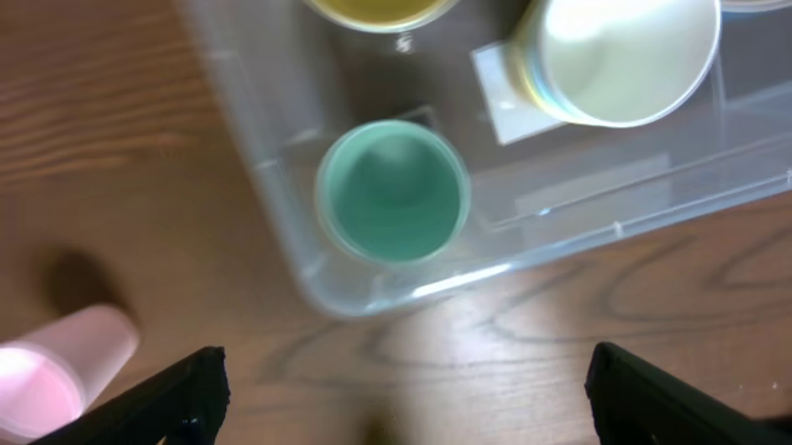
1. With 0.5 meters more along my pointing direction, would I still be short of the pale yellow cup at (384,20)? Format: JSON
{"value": false}
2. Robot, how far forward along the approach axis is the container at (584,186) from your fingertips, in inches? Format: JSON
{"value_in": 9.1}
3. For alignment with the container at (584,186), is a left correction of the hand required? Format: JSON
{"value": false}
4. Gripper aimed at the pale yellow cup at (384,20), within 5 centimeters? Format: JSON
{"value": false}
